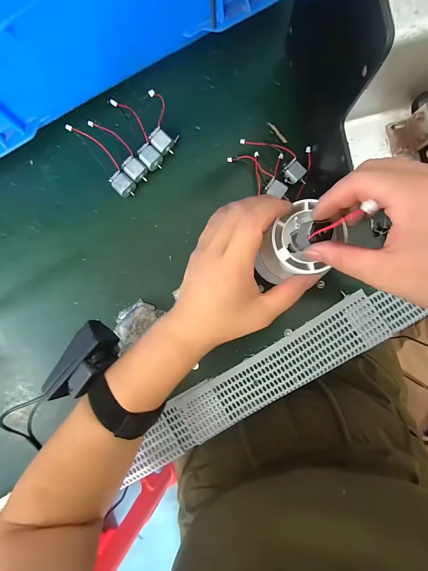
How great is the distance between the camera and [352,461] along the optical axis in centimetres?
27.0

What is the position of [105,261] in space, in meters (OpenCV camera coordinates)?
(-0.120, -0.027, 0.296)

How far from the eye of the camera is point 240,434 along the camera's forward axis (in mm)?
316

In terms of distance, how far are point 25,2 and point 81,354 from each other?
250mm

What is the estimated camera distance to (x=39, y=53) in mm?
222

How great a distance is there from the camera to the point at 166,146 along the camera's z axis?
0.278m

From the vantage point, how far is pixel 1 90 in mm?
236

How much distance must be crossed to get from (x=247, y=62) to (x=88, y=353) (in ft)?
1.081

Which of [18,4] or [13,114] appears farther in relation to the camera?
[13,114]

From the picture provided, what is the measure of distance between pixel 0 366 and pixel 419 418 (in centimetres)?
101.7

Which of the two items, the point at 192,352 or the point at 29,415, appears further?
the point at 29,415

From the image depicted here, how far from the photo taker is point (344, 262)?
167mm

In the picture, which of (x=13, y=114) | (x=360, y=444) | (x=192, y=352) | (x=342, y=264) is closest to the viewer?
(x=342, y=264)

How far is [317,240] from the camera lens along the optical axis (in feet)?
0.597

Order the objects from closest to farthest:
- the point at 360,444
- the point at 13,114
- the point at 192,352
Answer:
the point at 192,352 → the point at 13,114 → the point at 360,444

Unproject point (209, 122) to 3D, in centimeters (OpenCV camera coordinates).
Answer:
(-0.5, -17.4, 28.5)

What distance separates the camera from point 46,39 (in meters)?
0.214

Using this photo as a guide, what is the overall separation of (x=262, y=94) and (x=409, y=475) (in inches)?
16.65

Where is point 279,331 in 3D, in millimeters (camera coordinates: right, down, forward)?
(68, 48, 278)

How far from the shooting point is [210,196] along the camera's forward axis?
28.9 centimetres

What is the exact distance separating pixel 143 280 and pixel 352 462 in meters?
0.285

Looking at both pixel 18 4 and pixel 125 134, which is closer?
pixel 18 4

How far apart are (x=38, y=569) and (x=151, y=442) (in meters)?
0.115
